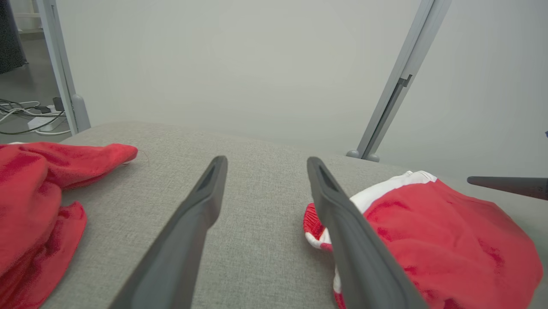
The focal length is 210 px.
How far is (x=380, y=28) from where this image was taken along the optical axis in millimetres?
531

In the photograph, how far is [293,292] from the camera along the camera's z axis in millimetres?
168

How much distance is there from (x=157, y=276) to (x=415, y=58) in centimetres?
71.0

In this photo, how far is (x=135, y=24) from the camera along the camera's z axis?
1.898 feet

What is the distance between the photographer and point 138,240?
0.601ft

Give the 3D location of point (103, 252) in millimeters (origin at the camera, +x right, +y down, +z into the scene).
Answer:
(-144, 88, 170)

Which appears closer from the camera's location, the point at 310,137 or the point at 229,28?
the point at 229,28

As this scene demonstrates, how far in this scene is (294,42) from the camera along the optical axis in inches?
22.31

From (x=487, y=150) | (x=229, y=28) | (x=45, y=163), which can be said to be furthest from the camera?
(x=487, y=150)

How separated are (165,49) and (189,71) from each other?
0.088m

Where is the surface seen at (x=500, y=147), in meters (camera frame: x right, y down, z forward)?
(0.733, -0.001, 0.646)

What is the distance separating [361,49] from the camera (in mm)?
559

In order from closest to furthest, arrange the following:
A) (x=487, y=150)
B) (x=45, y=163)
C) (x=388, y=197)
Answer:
(x=45, y=163) → (x=388, y=197) → (x=487, y=150)

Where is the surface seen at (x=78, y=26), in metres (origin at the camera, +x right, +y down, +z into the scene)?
(-0.586, -0.362, 0.593)

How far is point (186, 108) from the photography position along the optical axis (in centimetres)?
69.1

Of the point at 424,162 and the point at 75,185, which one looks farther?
the point at 424,162

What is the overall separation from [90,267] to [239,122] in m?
0.569

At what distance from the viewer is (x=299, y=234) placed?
21.7 centimetres

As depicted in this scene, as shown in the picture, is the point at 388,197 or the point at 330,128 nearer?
the point at 388,197

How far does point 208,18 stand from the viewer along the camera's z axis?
1.825ft

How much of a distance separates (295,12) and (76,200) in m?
0.579

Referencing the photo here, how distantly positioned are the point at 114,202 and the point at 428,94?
75.6 cm

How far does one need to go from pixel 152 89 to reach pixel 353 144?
26.92 inches
